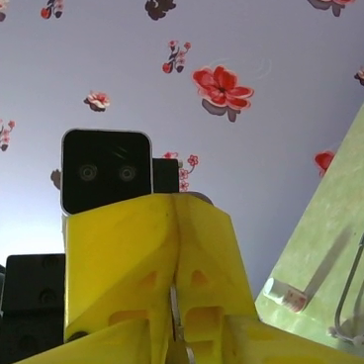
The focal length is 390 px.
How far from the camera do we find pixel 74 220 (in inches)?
4.01

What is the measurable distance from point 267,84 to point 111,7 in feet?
1.055

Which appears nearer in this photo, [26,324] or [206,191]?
[26,324]

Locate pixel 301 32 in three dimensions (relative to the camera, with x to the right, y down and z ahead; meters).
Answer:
(0.222, -0.279, 0.717)

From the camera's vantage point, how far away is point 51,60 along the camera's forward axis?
2.318 ft

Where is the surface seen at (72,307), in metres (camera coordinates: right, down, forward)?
(-0.025, 0.029, 0.088)

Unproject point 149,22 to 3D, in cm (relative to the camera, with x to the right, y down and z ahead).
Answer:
(-5.9, -29.5, 71.0)

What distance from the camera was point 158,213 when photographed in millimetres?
87

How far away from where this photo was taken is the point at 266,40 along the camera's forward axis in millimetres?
717

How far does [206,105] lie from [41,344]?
2.039 ft

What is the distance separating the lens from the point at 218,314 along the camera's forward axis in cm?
9.5

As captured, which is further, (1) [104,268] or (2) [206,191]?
(2) [206,191]

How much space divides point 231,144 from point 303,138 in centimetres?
13.7

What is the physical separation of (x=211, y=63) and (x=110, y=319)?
0.680 metres

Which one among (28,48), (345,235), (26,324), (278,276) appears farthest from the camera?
(28,48)

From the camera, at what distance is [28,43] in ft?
2.307

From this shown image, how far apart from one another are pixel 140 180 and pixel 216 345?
98 mm

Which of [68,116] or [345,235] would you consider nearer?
[345,235]

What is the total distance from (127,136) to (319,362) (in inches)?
5.54

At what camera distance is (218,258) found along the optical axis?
90 mm

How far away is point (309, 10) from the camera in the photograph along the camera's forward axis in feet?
2.348

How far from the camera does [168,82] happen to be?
715mm

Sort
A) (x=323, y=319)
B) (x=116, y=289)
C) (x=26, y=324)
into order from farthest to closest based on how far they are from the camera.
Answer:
(x=323, y=319)
(x=26, y=324)
(x=116, y=289)
